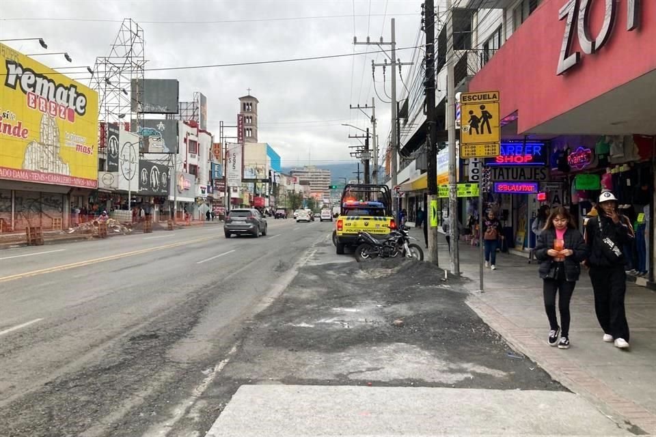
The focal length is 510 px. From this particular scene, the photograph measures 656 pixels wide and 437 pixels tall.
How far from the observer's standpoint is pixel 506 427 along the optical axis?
3883 mm

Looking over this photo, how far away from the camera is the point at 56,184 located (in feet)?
101

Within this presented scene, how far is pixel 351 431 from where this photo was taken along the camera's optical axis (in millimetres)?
3773

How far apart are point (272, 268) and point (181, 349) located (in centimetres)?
811

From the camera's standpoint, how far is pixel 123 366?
17.8 ft

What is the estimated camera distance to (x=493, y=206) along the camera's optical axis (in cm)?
1680

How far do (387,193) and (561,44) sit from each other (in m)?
12.2

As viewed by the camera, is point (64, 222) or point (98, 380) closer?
point (98, 380)

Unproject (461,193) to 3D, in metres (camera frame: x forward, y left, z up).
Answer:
(15.06, -3.96, 0.74)

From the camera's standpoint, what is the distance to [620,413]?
4227mm

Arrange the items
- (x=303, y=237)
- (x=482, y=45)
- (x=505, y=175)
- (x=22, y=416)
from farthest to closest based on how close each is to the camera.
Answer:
(x=303, y=237) → (x=482, y=45) → (x=505, y=175) → (x=22, y=416)

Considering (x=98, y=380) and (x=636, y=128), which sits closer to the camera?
(x=98, y=380)

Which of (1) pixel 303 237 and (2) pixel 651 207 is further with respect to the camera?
(1) pixel 303 237

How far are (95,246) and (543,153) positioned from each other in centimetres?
1758

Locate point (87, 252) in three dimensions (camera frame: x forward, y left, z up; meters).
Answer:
(18.41, 8.73, -1.23)

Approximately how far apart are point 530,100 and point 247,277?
7.35m

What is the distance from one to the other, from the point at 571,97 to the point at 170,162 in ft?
177

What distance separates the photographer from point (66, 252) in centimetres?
1859

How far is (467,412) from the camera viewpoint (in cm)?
416

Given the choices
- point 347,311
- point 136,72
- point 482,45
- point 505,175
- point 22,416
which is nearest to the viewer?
point 22,416

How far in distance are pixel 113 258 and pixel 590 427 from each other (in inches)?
585

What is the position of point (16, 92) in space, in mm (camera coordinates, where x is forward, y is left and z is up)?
(26938, 16542, 6686)

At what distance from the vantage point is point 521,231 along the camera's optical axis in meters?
16.6
